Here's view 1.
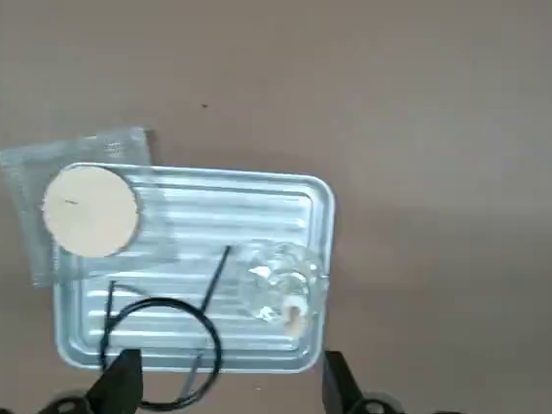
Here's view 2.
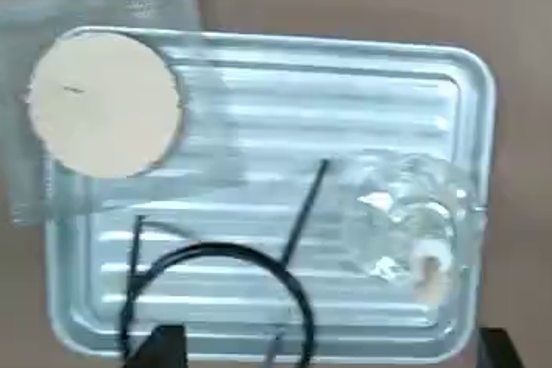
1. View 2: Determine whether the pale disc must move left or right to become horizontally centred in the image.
right
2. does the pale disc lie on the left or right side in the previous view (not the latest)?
left
